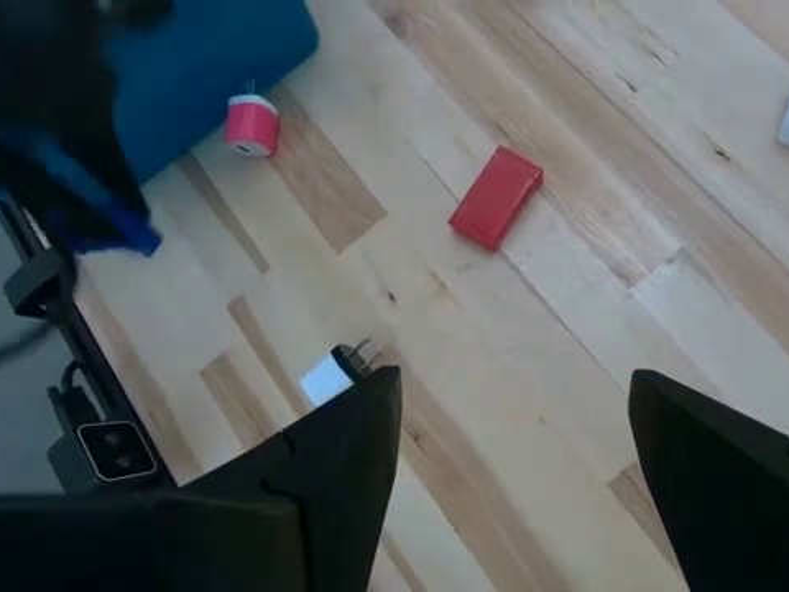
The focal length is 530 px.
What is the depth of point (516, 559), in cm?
32.0
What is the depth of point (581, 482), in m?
0.321
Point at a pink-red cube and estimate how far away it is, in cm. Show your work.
Position in the image: (252, 125)
Edge pixels: (251, 92), (251, 155)
Apparent span = 155 - 92 = 63 px
True span: about 4.4 cm
Depth = focal length * true span / apparent span = 530 * 4.4 / 63 = 37.0 cm
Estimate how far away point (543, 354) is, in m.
0.339
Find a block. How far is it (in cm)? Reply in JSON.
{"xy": [497, 199], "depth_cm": 34.5}
